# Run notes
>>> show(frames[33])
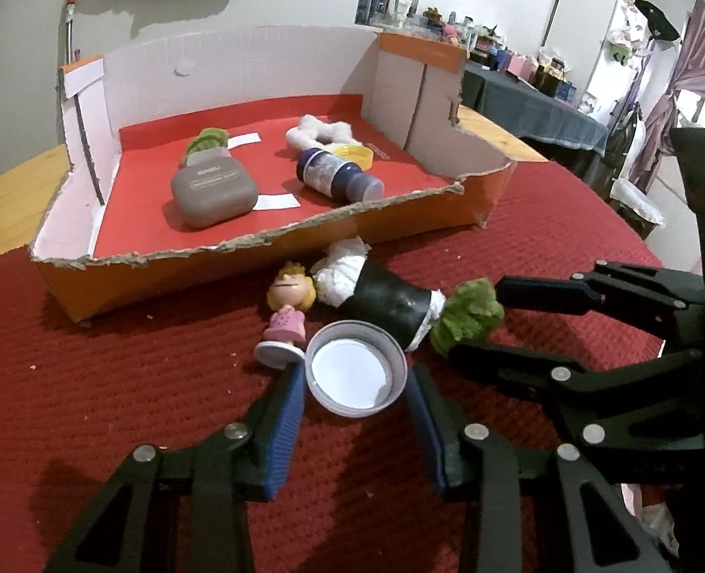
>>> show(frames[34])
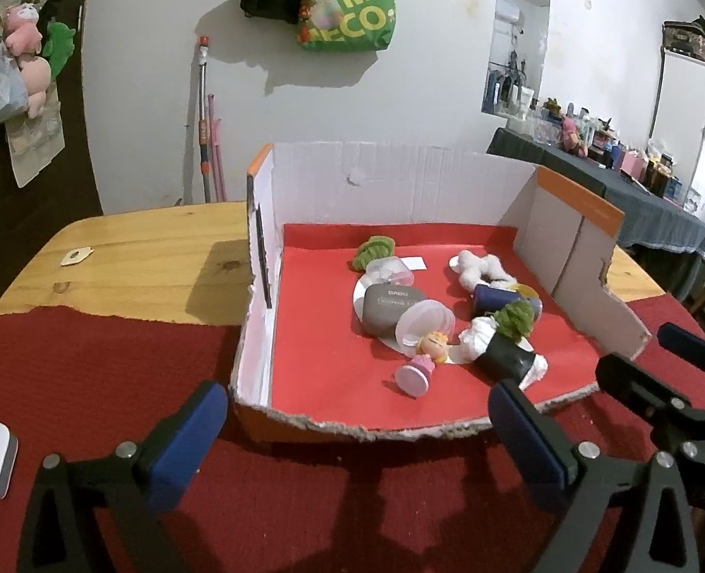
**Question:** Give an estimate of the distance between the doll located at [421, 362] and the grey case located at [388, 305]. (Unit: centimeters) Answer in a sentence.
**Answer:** The 3D distance between the doll located at [421, 362] and the grey case located at [388, 305] comes to 5.2 cm.

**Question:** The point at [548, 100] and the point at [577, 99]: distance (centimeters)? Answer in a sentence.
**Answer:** distance from the point at [548, 100] to the point at [577, 99] is roughly 20.7 cm

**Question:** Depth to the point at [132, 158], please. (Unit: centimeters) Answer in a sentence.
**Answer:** The point at [132, 158] lies at roughly 106.8 cm from the camera.

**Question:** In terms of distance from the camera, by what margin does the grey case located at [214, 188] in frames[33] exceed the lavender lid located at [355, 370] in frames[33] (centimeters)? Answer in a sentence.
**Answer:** Relative to the camera, the grey case located at [214, 188] in frames[33] is deeper than the lavender lid located at [355, 370] in frames[33] by 3.6 cm.

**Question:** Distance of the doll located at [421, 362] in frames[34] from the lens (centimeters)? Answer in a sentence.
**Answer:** In camera coordinates, the doll located at [421, 362] in frames[34] has a depth of 18.5 cm.

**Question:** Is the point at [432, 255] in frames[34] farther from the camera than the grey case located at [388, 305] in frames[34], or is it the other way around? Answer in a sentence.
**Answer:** Between the point at [432, 255] in frames[34] and the grey case located at [388, 305] in frames[34], the object deeper in the scene is the point at [432, 255] in frames[34].

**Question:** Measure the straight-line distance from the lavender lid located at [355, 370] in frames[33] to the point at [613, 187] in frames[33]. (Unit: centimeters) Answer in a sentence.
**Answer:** Measured in 3D, the distance from the lavender lid located at [355, 370] in frames[33] to the point at [613, 187] in frames[33] is 240.0 cm.

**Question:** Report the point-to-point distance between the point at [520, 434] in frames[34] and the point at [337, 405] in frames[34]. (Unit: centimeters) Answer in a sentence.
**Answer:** Taking depth into account, the point at [520, 434] in frames[34] and the point at [337, 405] in frames[34] are 11.4 cm apart.

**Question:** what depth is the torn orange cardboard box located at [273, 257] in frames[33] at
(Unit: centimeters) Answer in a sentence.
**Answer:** The depth of the torn orange cardboard box located at [273, 257] in frames[33] is 14.4 cm.

